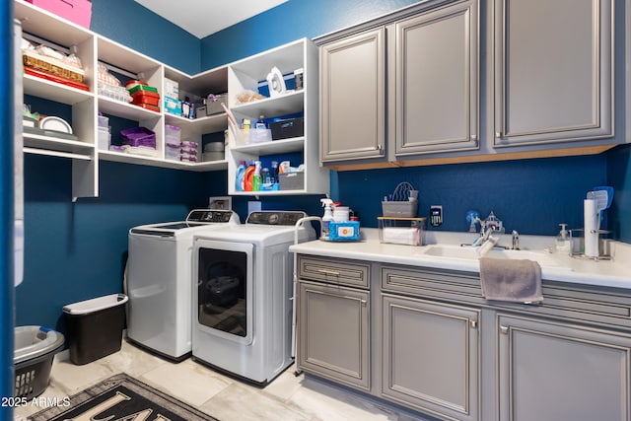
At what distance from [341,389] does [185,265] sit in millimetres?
1391

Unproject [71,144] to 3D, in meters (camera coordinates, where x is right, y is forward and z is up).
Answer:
(-1.67, 2.00, 0.45)

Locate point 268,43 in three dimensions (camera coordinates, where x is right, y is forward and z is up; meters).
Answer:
(-0.45, 2.78, 1.59)

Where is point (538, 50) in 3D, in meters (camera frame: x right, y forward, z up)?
(1.14, 1.49, 0.81)

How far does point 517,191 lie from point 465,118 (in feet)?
1.87

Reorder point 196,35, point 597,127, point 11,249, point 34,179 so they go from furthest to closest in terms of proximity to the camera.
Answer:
point 196,35 → point 34,179 → point 597,127 → point 11,249

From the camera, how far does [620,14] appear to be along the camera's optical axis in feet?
4.36

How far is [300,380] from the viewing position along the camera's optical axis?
1.98 metres

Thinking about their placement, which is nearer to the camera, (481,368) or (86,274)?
(481,368)

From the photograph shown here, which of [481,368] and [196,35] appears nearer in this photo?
[481,368]

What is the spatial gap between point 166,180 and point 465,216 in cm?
273

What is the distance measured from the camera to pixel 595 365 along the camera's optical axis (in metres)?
1.17

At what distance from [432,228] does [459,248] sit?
0.78 ft

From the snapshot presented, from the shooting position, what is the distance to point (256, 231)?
2162 millimetres

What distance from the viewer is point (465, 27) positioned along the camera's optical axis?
165 centimetres

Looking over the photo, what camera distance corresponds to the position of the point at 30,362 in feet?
5.48

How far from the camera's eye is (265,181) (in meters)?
2.60

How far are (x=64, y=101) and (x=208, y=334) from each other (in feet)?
6.66

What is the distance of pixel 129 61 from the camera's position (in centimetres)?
247

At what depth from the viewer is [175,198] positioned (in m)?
3.06

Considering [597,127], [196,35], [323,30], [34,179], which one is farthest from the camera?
[196,35]

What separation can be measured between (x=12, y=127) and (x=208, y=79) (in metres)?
2.73

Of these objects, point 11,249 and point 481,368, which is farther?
point 481,368
